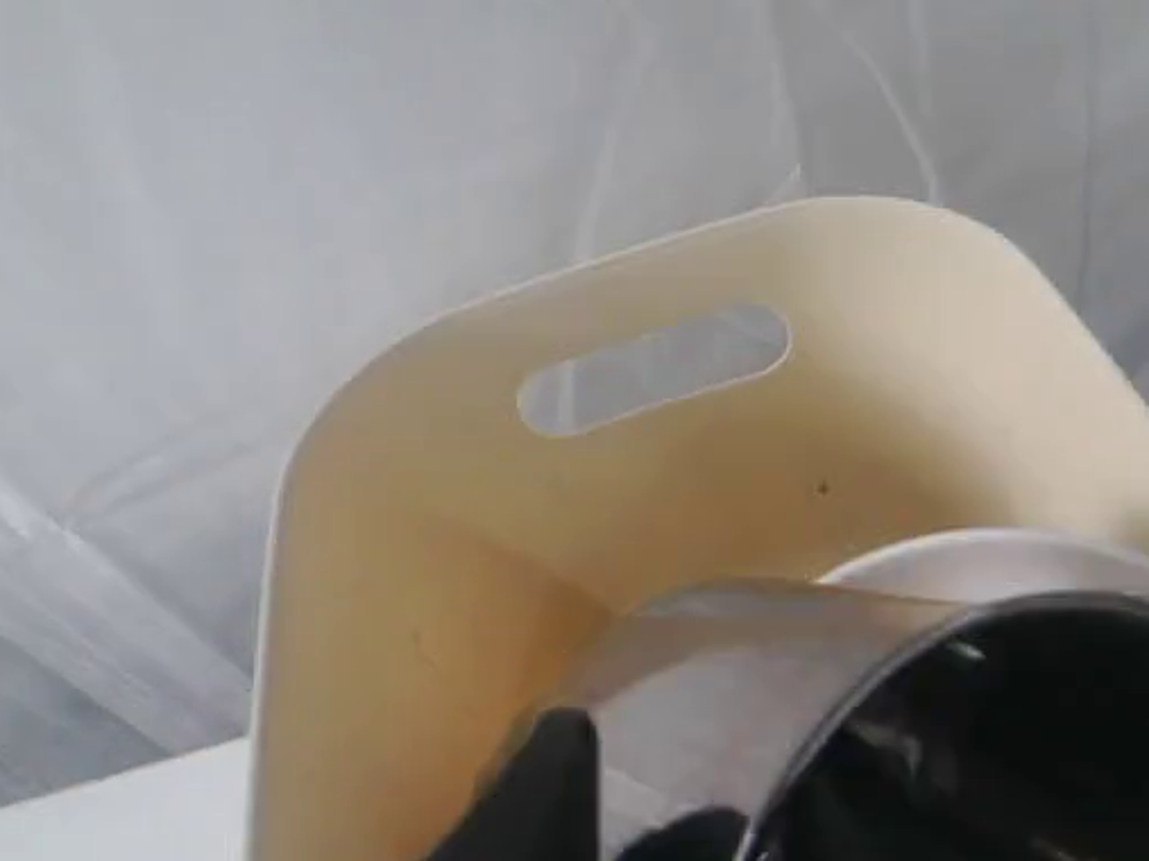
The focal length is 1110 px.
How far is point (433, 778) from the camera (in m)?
0.273
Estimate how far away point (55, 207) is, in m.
0.317
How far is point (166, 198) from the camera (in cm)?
32.0
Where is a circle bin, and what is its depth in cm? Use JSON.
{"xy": [454, 549], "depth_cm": 31.3}
